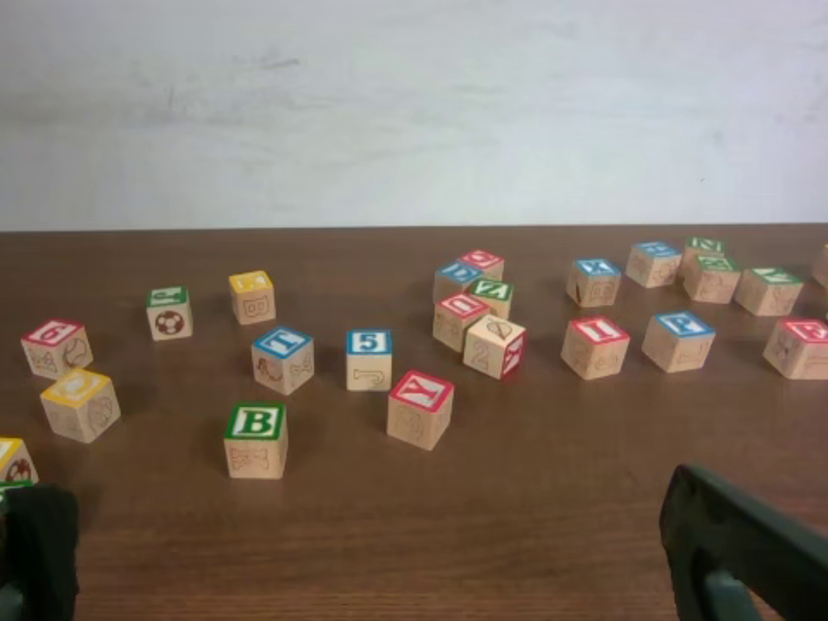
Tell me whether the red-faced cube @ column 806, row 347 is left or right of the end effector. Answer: right
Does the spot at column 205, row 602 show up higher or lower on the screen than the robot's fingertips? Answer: lower
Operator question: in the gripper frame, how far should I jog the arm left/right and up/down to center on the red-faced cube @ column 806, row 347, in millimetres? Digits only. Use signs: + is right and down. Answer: (306, 114)
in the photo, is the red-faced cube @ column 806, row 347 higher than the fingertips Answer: yes
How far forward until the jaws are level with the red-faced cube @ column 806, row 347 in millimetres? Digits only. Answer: 255
